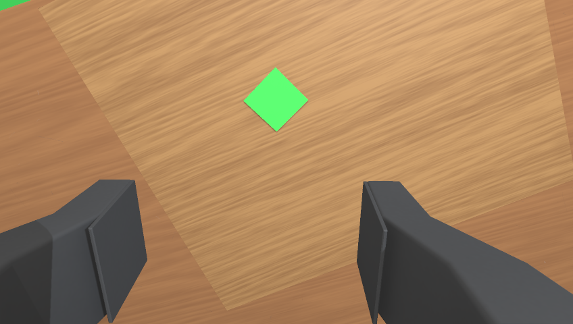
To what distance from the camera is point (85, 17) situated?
35.6 cm

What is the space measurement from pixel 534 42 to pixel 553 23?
0.023 metres

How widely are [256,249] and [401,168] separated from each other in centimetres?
18.6

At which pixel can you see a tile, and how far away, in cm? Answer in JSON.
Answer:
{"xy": [276, 99], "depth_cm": 38.7}

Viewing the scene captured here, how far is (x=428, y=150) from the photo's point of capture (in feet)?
1.358

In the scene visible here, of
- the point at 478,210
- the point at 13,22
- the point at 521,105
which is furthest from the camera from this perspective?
the point at 478,210

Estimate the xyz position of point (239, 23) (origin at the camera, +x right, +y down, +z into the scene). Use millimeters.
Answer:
(-43, -128, 362)

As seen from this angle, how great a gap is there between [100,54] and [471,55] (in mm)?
355

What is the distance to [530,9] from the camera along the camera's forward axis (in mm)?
366

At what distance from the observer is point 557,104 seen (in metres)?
0.400

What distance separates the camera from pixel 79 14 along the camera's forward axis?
0.355 metres

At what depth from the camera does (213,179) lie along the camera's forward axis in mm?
417

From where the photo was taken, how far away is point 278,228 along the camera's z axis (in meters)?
0.442

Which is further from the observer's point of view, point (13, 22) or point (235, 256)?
point (235, 256)

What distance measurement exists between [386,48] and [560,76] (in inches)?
7.06

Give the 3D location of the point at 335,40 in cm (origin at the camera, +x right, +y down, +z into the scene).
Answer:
(4.6, -11.5, 37.1)

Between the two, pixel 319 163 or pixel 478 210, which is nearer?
pixel 319 163

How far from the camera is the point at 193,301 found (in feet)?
1.557
